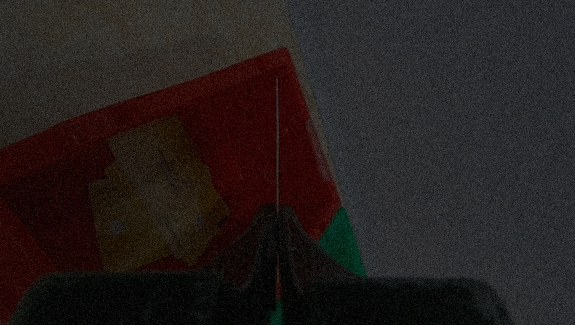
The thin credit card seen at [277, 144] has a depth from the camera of 0.222 m.
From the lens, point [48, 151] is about 0.099 m away.
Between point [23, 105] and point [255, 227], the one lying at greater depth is point [23, 105].
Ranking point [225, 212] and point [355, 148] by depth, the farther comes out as point [355, 148].
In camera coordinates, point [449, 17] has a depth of 0.311 m.
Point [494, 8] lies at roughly 0.291 m from the camera.
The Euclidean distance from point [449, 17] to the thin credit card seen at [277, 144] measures 0.228 m.
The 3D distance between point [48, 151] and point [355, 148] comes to 0.360 m.
